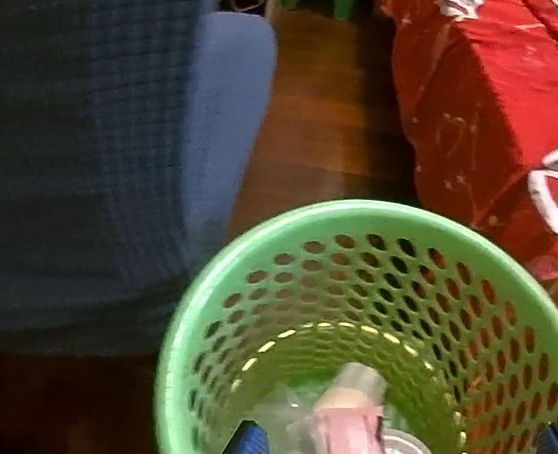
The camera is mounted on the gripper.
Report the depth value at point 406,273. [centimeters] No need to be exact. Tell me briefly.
It's about 36 centimeters away.

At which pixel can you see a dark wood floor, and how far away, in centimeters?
324,120, 118 centimeters

